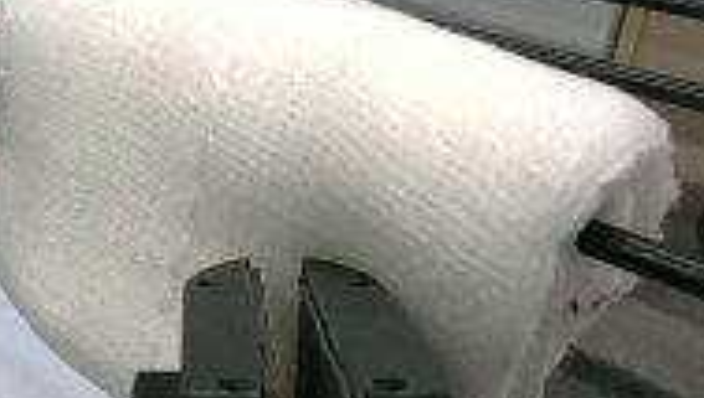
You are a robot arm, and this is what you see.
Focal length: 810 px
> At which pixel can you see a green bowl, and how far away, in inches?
I can't tell, because I don't see any green bowl.
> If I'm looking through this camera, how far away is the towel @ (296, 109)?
~4.0 in
